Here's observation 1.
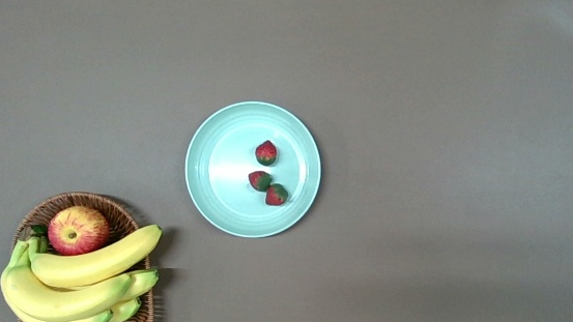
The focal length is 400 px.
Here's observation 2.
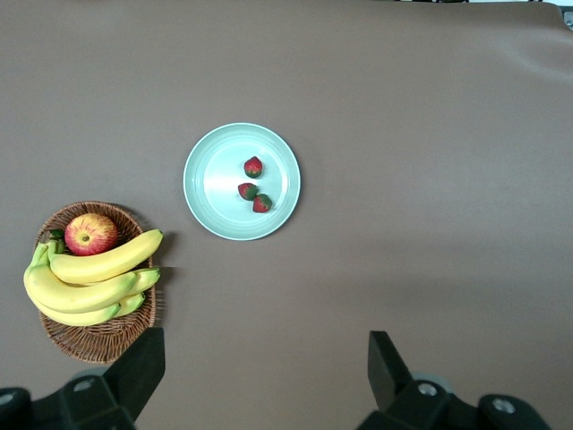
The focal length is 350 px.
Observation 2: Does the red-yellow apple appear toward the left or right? Left.
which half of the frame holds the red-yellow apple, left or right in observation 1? Left.
